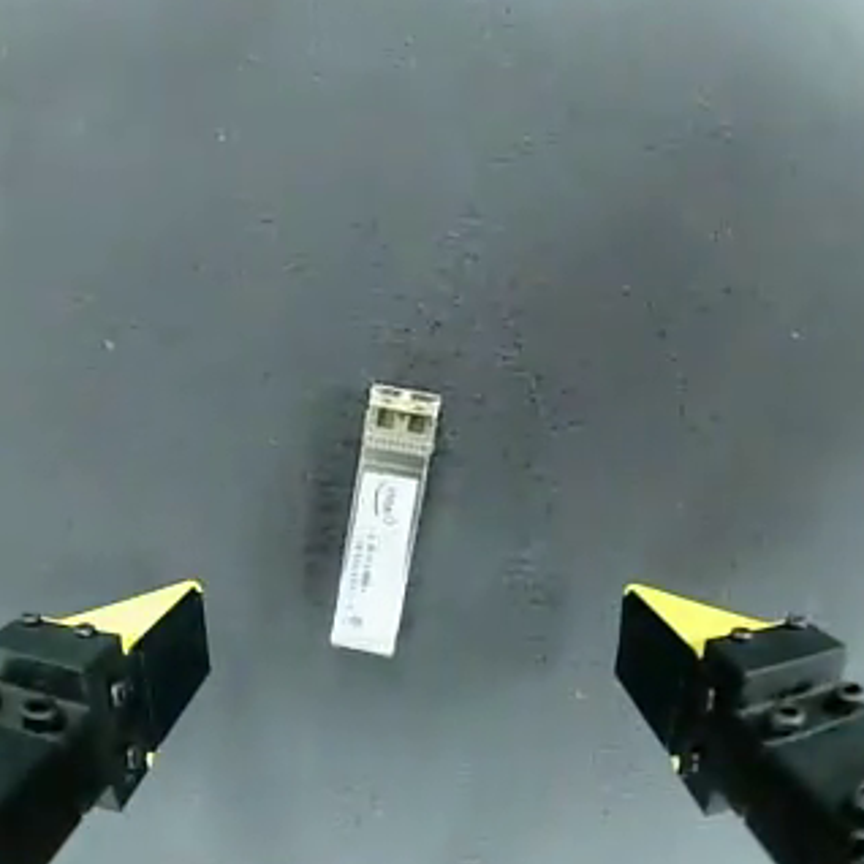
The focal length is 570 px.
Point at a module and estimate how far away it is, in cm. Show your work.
Position in the image: (379, 539)
Edge pixels: (351, 514), (418, 525)
Span in pixels = sqrt((418 - 351)**2 + (525 - 514)**2) = 68 px
Physical span ~ 1.3 cm
Depth = focal length * physical span / span in pixels = 570 * 1.3 / 68 = 10.9 cm
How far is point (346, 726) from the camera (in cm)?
11.3
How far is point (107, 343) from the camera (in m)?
0.12
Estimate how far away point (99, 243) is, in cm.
12.4
